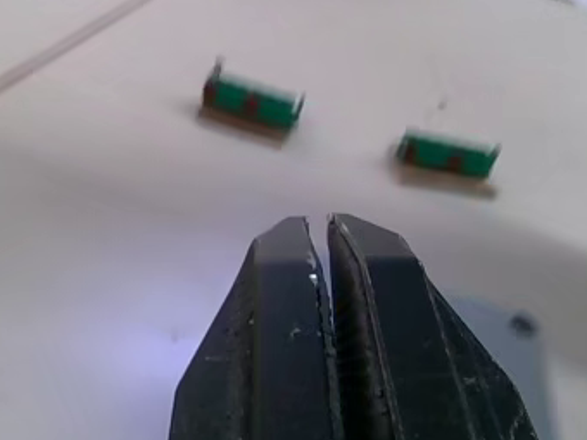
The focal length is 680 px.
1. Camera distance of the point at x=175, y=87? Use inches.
13.0
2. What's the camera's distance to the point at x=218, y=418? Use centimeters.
6.5
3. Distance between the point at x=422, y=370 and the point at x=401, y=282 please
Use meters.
0.012
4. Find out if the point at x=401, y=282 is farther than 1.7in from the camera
yes
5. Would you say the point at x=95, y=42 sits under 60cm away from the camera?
yes
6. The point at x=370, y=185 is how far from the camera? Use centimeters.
31.6
